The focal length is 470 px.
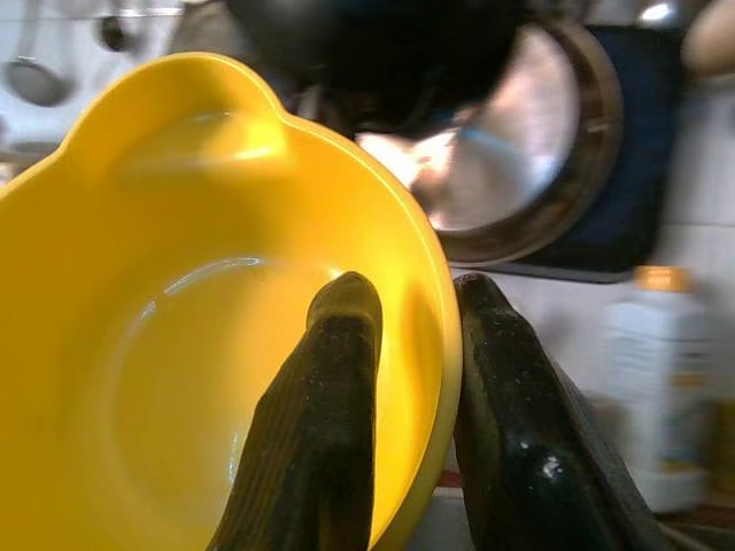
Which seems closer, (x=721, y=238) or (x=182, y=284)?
(x=182, y=284)

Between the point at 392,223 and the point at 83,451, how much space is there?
113 mm

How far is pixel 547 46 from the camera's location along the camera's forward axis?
0.408m

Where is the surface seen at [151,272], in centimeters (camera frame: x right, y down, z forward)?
(-7.1, 0.0, 15.2)

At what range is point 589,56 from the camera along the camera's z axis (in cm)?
41.4

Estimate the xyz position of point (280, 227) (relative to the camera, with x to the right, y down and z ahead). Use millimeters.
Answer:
(-28, -14, 146)

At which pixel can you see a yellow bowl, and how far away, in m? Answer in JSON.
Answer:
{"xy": [206, 344], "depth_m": 0.151}

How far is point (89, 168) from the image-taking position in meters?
0.131

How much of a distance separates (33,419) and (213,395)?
48 millimetres

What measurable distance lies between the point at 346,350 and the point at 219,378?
0.302ft

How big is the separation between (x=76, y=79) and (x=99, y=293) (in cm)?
60.3

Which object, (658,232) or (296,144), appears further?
(658,232)

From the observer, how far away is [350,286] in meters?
0.084

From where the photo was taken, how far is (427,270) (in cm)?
8.9

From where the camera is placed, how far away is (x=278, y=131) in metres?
0.125

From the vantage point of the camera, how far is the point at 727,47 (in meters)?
0.393

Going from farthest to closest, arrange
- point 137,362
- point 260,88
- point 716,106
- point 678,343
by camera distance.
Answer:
1. point 716,106
2. point 678,343
3. point 137,362
4. point 260,88

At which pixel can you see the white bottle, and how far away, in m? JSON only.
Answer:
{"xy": [665, 390], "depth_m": 0.409}

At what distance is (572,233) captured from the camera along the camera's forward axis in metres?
0.457
